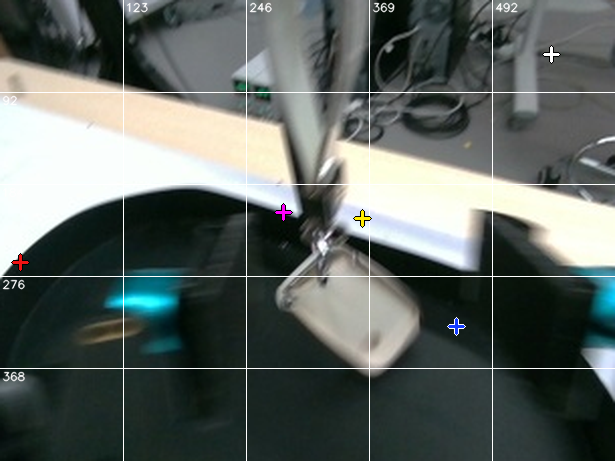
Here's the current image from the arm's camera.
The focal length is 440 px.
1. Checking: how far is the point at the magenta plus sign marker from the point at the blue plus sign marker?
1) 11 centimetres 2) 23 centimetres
1
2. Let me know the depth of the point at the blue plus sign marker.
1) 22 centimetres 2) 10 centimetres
1
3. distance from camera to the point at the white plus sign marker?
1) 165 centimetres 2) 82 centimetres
1
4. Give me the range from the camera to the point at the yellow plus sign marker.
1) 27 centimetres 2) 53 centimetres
1
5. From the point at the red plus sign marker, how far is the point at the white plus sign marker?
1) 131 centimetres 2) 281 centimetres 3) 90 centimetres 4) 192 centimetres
4
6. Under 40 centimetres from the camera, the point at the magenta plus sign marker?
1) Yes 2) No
1
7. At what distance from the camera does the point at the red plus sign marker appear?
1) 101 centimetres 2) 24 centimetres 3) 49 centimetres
2
